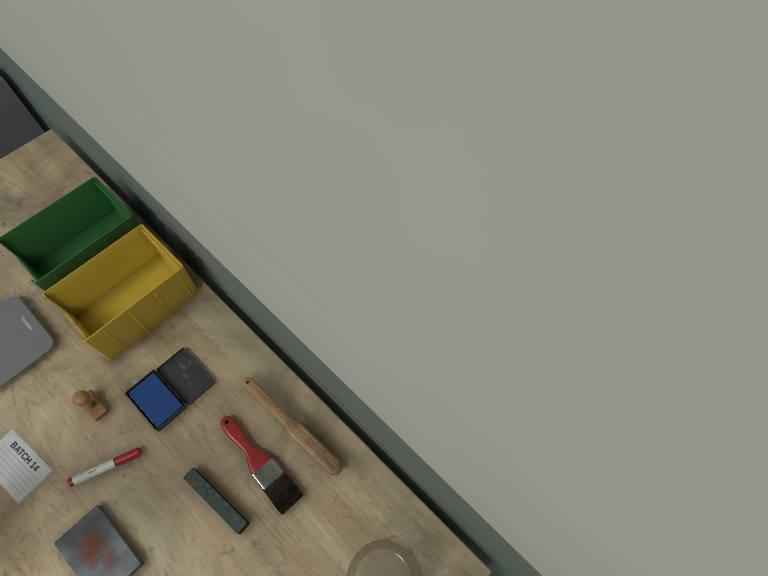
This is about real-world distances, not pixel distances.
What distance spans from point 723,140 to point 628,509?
323 mm

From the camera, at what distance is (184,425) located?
1.08 metres

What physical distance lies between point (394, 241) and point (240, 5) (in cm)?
17.5

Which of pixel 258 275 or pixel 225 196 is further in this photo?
pixel 258 275

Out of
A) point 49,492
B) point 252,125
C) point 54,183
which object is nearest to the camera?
point 252,125

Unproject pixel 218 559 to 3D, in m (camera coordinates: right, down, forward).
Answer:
(-0.300, 0.491, 0.970)

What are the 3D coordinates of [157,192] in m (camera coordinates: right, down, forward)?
(-0.418, -0.176, 0.988)

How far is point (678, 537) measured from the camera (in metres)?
0.37

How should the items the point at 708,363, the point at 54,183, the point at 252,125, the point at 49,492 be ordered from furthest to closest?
the point at 54,183 → the point at 49,492 → the point at 252,125 → the point at 708,363

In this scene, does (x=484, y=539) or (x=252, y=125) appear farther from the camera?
(x=484, y=539)

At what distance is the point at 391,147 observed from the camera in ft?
0.99

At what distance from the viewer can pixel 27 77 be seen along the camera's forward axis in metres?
1.24

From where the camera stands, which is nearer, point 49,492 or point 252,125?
point 252,125

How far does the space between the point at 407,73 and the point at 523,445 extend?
0.34 m

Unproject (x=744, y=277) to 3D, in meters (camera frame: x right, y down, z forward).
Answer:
(0.128, -0.004, 0.190)

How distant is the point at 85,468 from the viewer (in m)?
1.04

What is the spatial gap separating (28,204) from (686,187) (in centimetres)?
149.9

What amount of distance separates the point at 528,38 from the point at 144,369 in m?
1.12

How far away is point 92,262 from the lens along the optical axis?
110.9 centimetres

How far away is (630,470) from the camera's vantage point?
35.2cm

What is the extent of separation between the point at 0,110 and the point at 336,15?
1.69m

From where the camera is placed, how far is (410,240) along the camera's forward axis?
362mm

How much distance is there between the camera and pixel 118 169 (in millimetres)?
1160
